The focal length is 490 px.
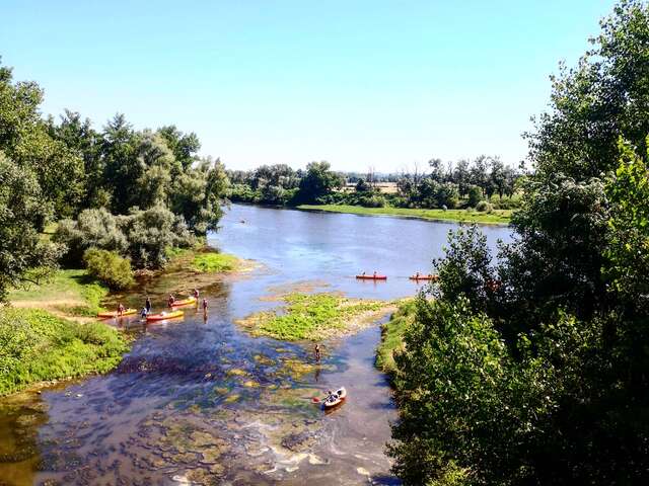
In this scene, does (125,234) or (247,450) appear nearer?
(247,450)

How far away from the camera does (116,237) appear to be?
2628 inches

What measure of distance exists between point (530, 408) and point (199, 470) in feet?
61.1

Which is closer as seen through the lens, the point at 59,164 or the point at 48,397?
the point at 48,397

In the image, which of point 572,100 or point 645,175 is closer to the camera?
point 645,175

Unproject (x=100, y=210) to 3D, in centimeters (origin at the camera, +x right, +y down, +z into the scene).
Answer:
(-3174, -468, 6969)

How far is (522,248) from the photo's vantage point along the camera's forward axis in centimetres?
2291

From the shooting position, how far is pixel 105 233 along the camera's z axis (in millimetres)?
66062

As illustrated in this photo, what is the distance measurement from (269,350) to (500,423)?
3136 cm

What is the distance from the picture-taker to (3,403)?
30906mm

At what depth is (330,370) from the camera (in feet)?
128

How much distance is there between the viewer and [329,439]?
94.4 ft

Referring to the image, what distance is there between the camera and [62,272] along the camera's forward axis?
197 feet

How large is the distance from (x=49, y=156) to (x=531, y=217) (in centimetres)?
4538

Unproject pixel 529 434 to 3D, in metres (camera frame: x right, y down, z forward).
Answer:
(5.35, 5.01, 12.79)

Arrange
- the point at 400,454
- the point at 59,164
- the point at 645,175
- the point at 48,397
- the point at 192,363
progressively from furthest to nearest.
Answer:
1. the point at 59,164
2. the point at 192,363
3. the point at 48,397
4. the point at 400,454
5. the point at 645,175

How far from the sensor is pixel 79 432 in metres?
28.7

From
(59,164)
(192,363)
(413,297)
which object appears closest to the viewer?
(192,363)

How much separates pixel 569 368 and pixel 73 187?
59.9 m

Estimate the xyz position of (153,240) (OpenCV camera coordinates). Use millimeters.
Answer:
(-24998, -371, 71812)

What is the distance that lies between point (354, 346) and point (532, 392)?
32.4 metres

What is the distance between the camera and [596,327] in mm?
14062

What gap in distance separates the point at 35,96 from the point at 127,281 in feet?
85.8
